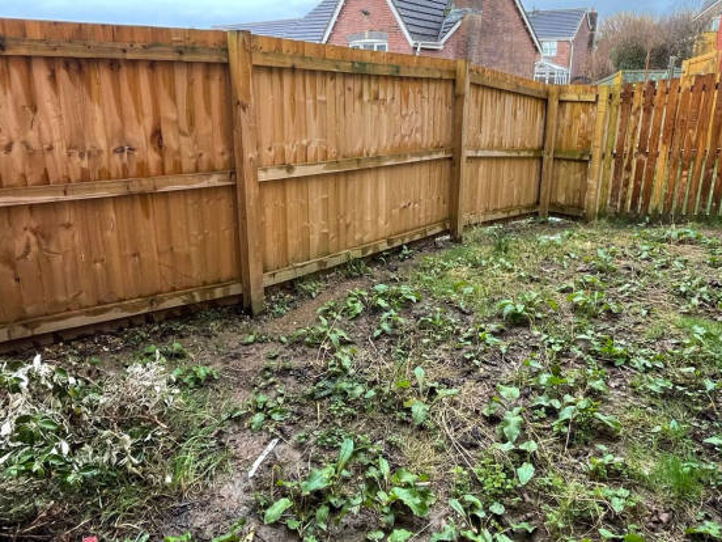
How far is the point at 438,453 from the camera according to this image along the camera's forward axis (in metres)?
2.55

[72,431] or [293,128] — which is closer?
[72,431]

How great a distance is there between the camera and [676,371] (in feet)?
10.2

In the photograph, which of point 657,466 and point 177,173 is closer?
point 657,466

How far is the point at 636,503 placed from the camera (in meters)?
2.15

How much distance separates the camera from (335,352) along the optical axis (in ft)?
11.6

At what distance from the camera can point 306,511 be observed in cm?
224

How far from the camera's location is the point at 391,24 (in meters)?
21.3

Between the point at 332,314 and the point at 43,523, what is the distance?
230cm

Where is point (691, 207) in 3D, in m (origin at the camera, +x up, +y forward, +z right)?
(0.81, 6.98, 4.20)

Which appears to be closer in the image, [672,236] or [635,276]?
[635,276]

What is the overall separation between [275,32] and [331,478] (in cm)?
2782

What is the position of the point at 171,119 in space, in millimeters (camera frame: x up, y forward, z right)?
(961, 3712, -1196)

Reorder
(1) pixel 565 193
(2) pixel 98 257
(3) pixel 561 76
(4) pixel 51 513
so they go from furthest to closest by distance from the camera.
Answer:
(3) pixel 561 76
(1) pixel 565 193
(2) pixel 98 257
(4) pixel 51 513

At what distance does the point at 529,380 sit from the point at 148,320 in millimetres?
2550

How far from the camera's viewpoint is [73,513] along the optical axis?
2.23 metres

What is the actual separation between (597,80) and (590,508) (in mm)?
32981

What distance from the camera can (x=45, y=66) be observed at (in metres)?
3.22

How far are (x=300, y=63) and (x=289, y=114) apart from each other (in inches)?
14.8

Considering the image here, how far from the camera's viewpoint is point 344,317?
411cm

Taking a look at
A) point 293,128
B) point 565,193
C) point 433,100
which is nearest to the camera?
point 293,128

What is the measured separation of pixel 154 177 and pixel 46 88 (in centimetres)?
74

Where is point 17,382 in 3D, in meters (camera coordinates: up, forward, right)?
(-0.48, 2.55, -1.47)
